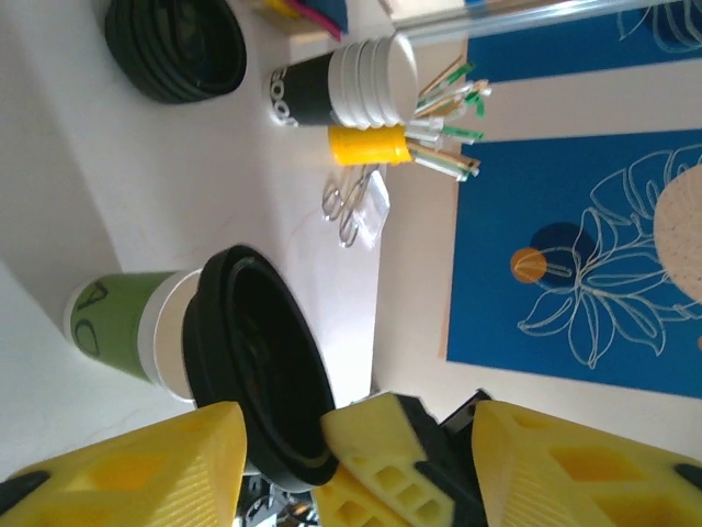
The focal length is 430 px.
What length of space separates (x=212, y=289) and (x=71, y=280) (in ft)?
0.753

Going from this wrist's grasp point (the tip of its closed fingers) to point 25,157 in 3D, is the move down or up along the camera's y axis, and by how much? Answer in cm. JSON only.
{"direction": "up", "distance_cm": 10.3}

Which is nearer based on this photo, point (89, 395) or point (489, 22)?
point (89, 395)

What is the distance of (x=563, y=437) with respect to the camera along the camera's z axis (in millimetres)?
72

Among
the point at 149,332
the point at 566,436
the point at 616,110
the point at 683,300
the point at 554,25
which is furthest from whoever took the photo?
the point at 554,25

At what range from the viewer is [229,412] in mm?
86

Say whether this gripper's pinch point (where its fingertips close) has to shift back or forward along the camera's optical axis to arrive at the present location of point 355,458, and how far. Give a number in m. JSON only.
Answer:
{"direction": "forward", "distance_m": 0.067}

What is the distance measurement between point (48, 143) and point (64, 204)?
0.042m

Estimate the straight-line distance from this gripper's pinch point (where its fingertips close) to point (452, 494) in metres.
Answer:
0.099

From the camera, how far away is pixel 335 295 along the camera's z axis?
2.175ft

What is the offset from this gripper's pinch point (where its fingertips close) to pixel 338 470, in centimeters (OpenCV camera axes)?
(-0.7, 4.4, 7.0)

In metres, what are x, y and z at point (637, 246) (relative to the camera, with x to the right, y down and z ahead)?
(0.462, -0.026, 0.691)

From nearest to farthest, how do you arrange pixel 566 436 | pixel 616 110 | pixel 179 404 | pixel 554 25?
1. pixel 566 436
2. pixel 179 404
3. pixel 616 110
4. pixel 554 25

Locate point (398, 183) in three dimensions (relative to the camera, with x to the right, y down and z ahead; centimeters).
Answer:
(9.5, -15.9, 86.9)

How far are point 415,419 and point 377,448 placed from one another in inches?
1.06

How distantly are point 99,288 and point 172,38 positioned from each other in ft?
0.619

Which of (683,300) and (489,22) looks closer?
(683,300)

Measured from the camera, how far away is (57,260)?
0.297 meters

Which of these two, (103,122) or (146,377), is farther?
(103,122)

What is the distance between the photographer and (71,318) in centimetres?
29.4

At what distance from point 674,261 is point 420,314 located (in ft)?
1.376

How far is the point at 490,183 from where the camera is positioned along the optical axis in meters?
0.795

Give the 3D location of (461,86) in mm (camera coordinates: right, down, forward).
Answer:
(147, -237, 577)

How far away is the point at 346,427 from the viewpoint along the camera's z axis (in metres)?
0.167

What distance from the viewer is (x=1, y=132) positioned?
0.867 feet

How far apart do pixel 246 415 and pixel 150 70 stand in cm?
28.8

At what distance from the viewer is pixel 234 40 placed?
350 mm
